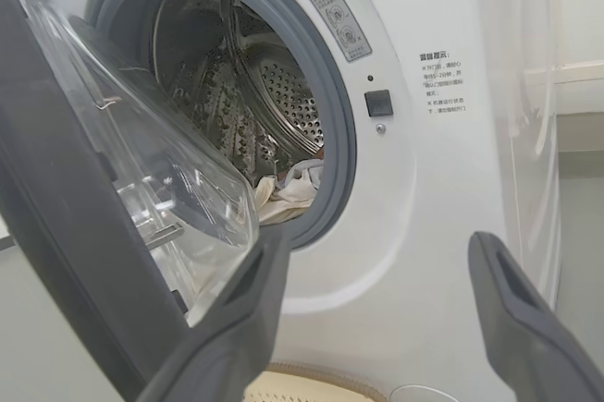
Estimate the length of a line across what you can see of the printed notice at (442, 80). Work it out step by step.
True span ~ 4.5 cm
Endpoints: (439, 51), (447, 113)
Span in the image = sqrt((447 - 439)**2 + (113 - 51)**2) = 63 px
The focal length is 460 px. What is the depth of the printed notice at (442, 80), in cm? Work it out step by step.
Depth = focal length * true span / span in the image = 460 * 4.5 / 63 = 32.9 cm
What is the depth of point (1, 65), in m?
0.186
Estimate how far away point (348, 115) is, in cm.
41.2
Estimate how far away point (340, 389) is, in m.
0.562
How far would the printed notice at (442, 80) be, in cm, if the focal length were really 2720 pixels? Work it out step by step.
Depth = focal length * true span / span in the image = 2720 * 4.5 / 63 = 194.3 cm
